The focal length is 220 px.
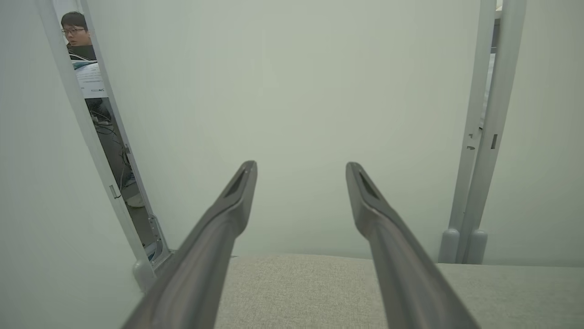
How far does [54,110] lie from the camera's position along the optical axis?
404 millimetres

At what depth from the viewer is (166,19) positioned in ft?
1.81

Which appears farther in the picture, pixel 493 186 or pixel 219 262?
pixel 493 186

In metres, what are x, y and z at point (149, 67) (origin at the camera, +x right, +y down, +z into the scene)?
(-0.394, -0.250, 0.609)

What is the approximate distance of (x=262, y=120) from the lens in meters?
0.59

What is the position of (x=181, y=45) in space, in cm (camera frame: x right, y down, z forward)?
(-28.3, -28.9, 56.8)

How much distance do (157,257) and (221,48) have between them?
79.4 cm

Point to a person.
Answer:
[77, 31]

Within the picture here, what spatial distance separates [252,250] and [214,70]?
0.58 meters

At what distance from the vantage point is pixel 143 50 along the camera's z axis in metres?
0.59

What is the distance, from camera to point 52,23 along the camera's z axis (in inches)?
15.15

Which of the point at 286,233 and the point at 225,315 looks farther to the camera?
the point at 286,233

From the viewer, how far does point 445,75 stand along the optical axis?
0.47 meters

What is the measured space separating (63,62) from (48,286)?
1.422ft

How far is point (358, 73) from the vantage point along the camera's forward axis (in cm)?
50.5

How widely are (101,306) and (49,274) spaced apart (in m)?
0.15

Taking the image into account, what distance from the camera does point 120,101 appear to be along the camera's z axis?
0.67 m

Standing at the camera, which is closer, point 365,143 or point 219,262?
point 219,262
